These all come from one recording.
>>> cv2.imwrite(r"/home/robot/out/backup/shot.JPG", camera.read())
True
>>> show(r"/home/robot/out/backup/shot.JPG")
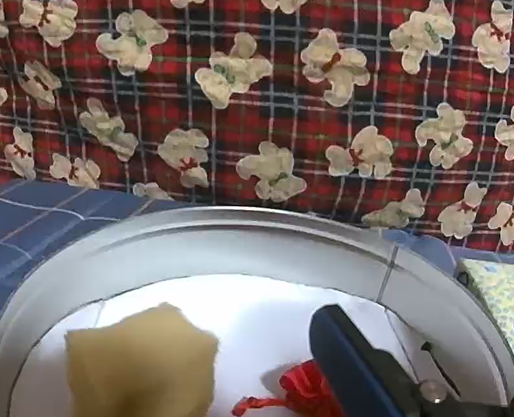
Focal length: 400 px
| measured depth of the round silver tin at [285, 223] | 30.8 centimetres |
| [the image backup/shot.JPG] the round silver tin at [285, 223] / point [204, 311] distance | 9.2 centimetres |
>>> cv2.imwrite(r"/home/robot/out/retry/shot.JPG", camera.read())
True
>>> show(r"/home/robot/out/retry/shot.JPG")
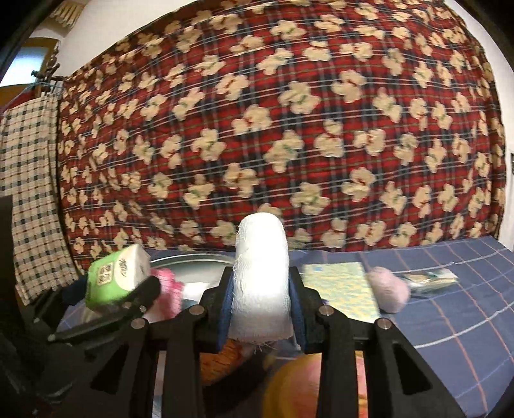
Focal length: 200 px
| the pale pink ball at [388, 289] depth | 19.2 centimetres |
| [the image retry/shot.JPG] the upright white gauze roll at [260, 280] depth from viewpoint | 10.3 centimetres |
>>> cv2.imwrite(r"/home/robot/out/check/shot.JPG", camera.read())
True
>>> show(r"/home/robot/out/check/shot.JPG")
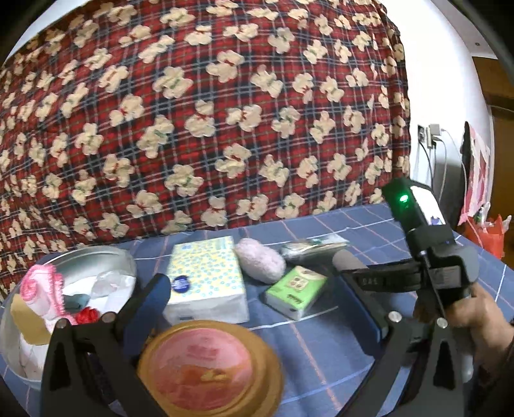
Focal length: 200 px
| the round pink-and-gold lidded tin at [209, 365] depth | 10.8 centimetres |
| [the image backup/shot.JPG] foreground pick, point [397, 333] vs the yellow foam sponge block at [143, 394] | The yellow foam sponge block at [143, 394] |
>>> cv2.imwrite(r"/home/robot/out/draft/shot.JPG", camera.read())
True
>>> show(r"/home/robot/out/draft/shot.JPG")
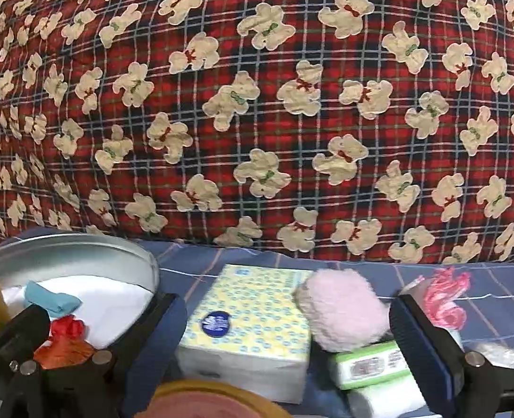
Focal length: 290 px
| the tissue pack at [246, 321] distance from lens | 19.9 centimetres |
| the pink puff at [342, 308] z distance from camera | 19.5 centimetres |
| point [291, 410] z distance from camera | 17.2 centimetres |
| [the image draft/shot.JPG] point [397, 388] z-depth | 15.3 centimetres |
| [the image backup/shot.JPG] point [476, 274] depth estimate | 27.6 centimetres |
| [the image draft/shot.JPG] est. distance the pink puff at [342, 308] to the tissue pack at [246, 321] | 7.1 centimetres |
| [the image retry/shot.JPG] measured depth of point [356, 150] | 34.3 centimetres |
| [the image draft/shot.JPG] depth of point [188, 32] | 35.0 centimetres |
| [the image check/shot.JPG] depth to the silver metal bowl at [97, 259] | 25.9 centimetres |
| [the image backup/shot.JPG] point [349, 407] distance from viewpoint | 9.0 centimetres |
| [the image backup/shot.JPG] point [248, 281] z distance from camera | 31.1 centimetres |
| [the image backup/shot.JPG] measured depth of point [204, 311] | 27.2 centimetres |
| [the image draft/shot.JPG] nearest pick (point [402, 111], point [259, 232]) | Point [402, 111] |
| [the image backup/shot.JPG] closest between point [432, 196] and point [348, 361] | Point [348, 361] |
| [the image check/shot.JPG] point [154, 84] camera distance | 28.0 centimetres |
